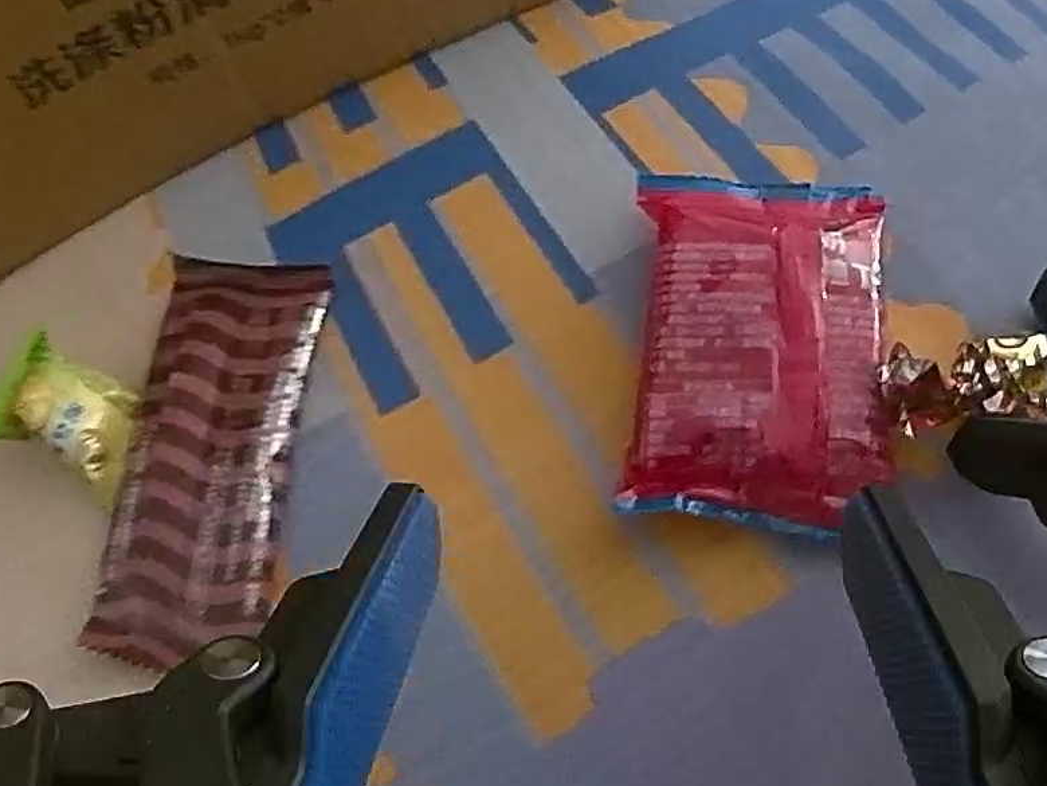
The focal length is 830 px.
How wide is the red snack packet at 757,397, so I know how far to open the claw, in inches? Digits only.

1.8

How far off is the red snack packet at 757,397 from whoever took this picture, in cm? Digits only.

15.1

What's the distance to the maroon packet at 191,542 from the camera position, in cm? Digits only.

14.5

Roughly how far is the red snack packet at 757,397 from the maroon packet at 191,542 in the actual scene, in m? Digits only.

0.118

